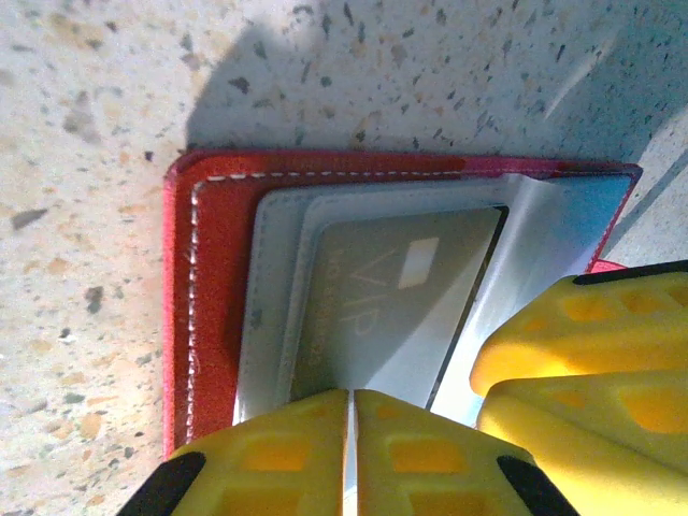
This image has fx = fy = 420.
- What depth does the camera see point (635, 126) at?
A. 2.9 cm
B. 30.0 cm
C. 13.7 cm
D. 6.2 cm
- C.
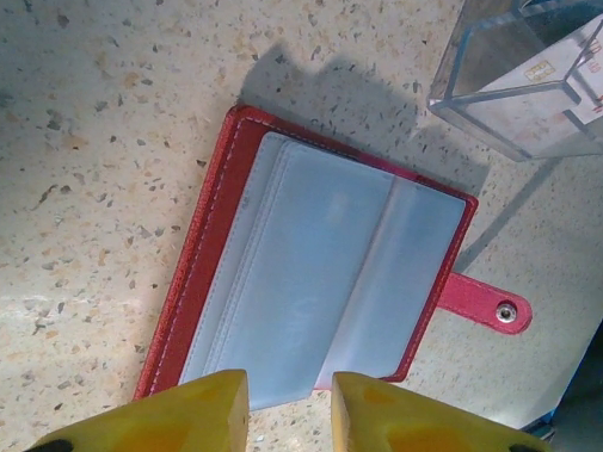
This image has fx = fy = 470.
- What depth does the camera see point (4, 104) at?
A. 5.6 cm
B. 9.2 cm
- B.
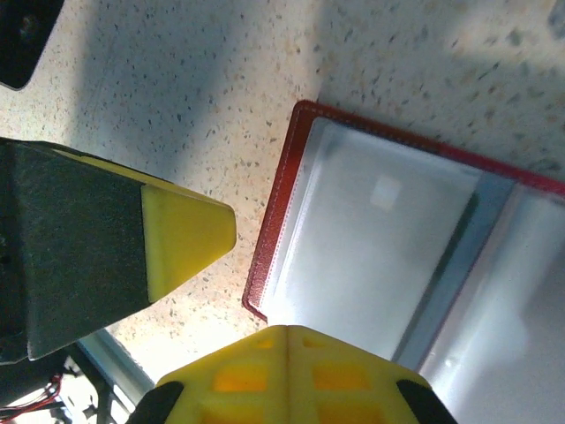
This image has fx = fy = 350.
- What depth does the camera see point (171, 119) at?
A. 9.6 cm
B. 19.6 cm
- B.
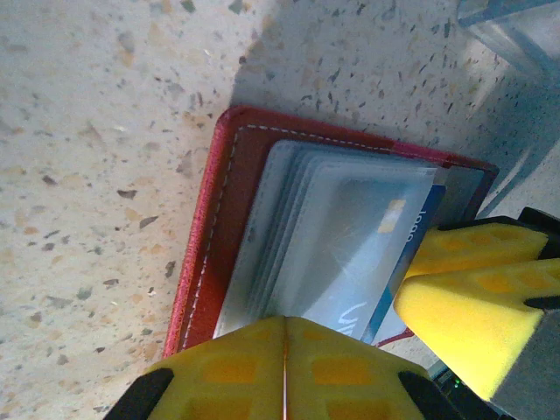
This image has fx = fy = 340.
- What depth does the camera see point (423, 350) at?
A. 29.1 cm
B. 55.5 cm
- A.
